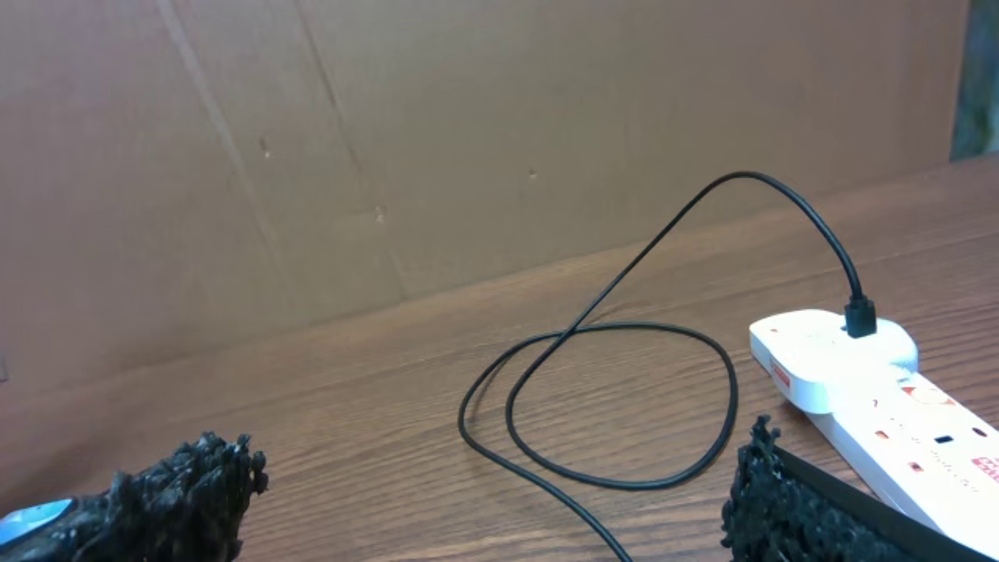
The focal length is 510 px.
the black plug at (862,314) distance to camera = 31 cm
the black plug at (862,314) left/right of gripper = right
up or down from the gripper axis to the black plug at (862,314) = down
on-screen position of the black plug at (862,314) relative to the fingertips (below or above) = above
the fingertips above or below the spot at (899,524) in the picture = above
